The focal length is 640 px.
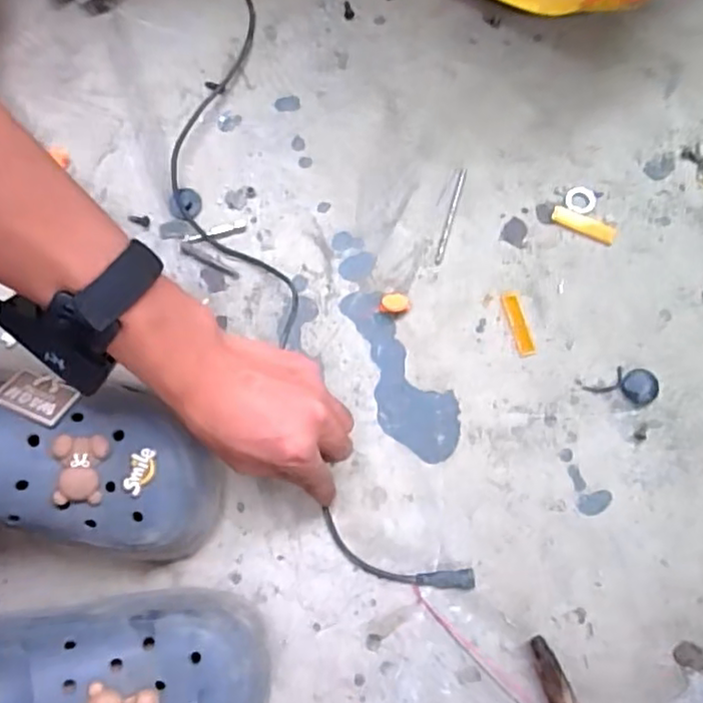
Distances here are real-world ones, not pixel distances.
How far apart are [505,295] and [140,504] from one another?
0.961ft

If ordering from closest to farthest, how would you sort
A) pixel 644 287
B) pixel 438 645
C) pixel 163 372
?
pixel 163 372, pixel 438 645, pixel 644 287

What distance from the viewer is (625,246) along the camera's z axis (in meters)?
0.489

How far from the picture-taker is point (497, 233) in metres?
0.492

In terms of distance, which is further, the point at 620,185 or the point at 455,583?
the point at 620,185

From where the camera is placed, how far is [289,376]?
387 millimetres

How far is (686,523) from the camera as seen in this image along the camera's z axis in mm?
449

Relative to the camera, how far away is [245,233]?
0.491m

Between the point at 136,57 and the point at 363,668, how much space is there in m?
0.497

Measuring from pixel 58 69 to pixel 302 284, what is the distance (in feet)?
0.899

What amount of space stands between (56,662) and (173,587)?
8.6 cm

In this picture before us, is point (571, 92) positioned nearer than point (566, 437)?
No

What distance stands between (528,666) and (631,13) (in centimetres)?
49.7

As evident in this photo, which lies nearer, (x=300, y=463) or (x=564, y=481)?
(x=300, y=463)

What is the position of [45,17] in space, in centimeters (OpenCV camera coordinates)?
(-25.5, -27.8, 52.7)

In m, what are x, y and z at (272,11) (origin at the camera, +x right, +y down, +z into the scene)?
(-0.065, -0.282, 0.531)

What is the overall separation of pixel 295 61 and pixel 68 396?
1.043 ft

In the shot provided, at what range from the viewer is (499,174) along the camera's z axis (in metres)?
0.502

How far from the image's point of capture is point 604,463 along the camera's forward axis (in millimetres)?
456

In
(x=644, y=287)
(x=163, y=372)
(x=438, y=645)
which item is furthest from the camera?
(x=644, y=287)

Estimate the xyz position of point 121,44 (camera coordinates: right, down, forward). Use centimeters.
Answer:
(-18.9, -25.2, 52.2)

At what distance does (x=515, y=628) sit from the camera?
434 millimetres

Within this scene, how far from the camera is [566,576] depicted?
0.441m
